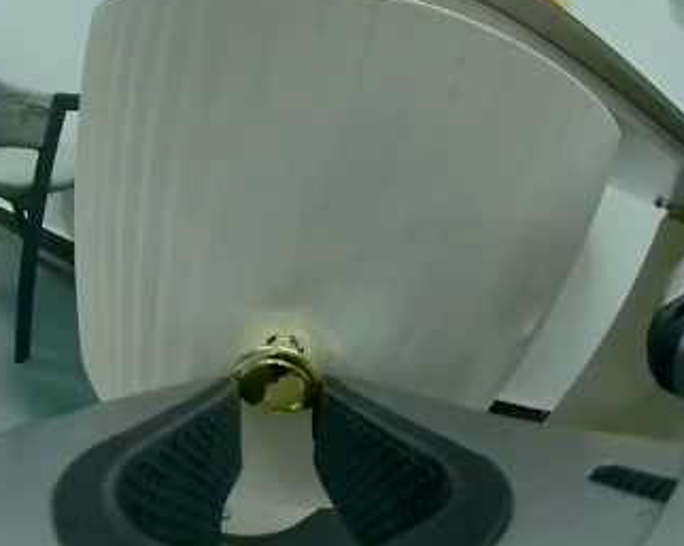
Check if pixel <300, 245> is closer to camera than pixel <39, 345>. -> yes
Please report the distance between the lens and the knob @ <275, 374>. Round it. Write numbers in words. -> four inches
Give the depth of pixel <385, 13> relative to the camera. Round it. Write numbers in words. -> three inches
